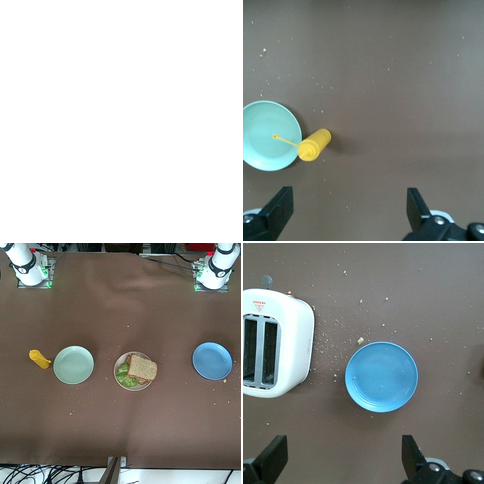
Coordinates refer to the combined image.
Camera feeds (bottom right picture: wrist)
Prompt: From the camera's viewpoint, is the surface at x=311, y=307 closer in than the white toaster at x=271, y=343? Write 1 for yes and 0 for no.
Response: 0

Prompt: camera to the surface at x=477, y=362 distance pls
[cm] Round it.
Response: About 55 centimetres.

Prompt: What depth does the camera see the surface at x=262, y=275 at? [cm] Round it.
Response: The depth is 51 centimetres.

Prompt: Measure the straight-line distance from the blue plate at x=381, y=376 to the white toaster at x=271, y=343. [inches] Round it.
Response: 12 inches or so.

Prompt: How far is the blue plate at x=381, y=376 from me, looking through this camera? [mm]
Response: Somewhere near 549 millimetres.

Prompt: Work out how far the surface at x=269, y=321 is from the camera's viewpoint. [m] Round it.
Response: 0.38 metres, roughly.

